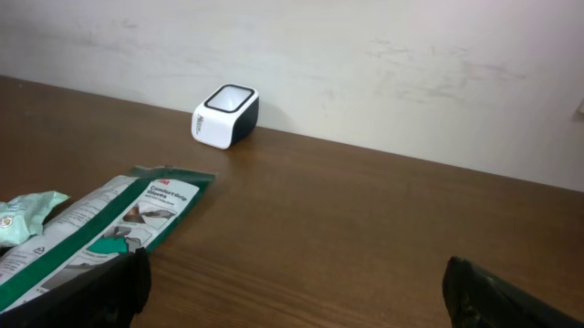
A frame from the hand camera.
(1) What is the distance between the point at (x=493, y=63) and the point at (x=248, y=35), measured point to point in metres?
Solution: 0.449 meters.
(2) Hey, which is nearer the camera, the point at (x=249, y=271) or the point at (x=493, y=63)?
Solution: The point at (x=249, y=271).
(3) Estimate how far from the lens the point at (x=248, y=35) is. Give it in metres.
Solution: 0.590 meters.
